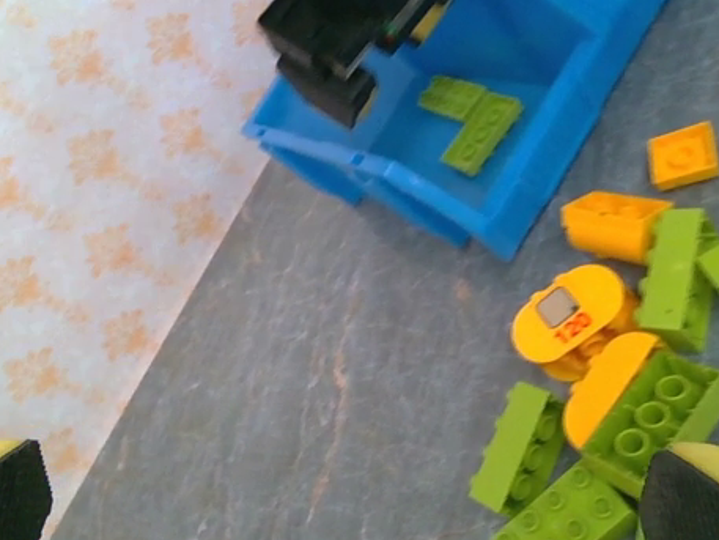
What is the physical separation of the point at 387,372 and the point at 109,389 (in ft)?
1.204

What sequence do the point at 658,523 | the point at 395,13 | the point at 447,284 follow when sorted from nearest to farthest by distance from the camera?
1. the point at 658,523
2. the point at 395,13
3. the point at 447,284

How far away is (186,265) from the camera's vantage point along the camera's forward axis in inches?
26.50

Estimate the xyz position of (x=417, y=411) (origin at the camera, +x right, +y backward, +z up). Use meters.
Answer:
(0.037, -0.401, -0.090)

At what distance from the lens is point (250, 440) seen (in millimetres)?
496

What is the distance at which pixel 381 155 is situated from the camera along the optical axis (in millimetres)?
549

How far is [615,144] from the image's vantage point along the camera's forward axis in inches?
15.39

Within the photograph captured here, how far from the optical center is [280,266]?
22.82 inches

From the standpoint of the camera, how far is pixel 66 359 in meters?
0.623

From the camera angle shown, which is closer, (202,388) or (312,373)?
(312,373)

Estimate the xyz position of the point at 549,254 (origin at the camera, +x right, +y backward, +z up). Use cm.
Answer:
(11.8, -38.7, 1.0)

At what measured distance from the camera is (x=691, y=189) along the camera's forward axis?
13.53 inches

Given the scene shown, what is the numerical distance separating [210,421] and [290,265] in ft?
0.507

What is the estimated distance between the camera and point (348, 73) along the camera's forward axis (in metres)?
0.315

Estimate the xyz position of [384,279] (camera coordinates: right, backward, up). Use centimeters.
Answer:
(1.9, -47.7, -0.7)

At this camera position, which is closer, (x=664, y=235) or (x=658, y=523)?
(x=658, y=523)

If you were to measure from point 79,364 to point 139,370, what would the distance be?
2.49 inches

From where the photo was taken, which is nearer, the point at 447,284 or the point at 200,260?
the point at 447,284

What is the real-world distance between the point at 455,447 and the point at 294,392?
15.8 centimetres

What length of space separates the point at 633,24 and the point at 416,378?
0.863 feet

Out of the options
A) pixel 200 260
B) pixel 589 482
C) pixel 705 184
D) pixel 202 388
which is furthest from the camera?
pixel 200 260

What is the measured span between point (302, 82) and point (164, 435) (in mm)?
382

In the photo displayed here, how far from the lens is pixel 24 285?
585mm
